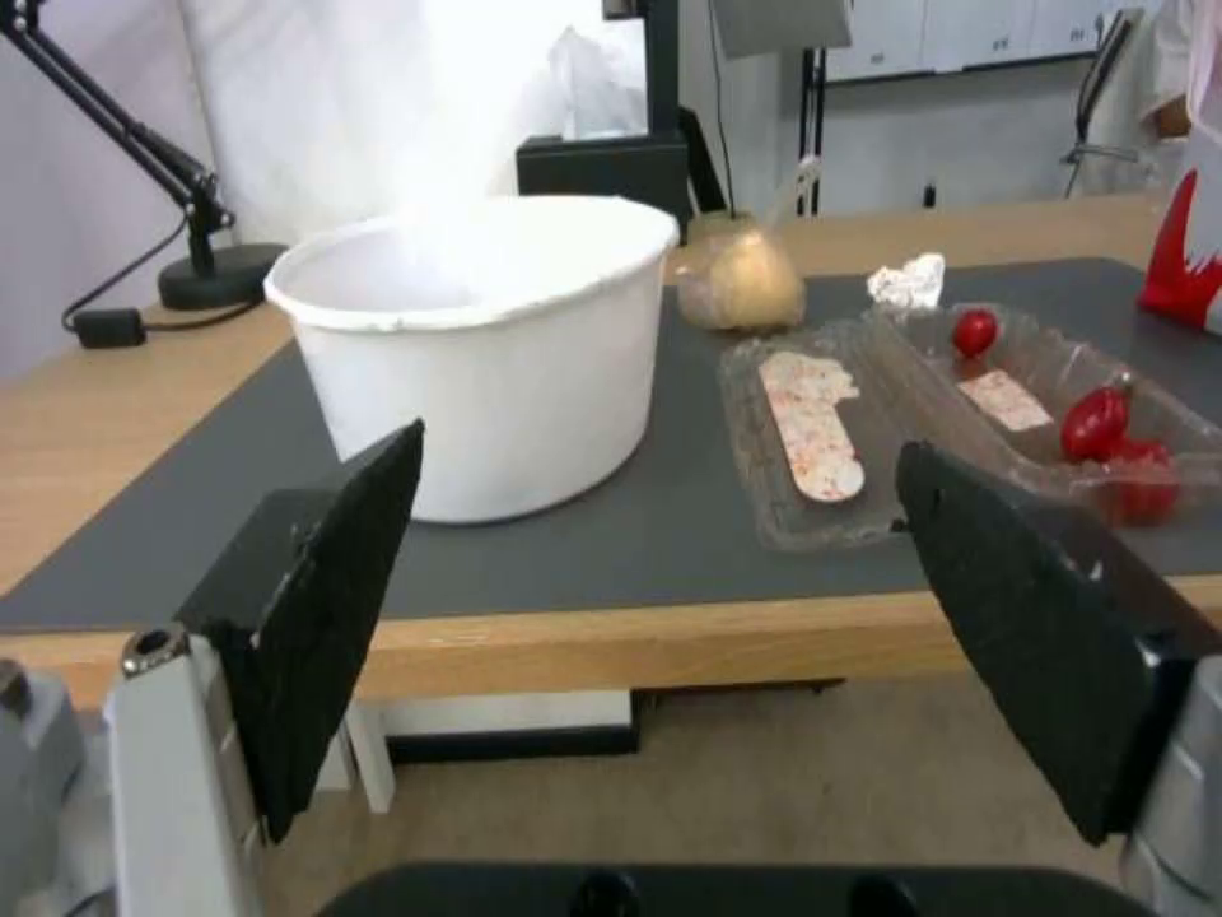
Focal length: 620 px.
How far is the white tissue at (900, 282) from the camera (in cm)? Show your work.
Real size ≈ 6.1 cm
Endpoints: (867, 282), (942, 282)
Size in the image = 942 - 867 = 75 px
Distance = focal length · real size / size in the image = 620 · 6.1 / 75 = 50.4 cm
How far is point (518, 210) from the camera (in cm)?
42.5
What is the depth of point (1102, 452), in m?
0.30
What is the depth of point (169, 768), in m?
0.06
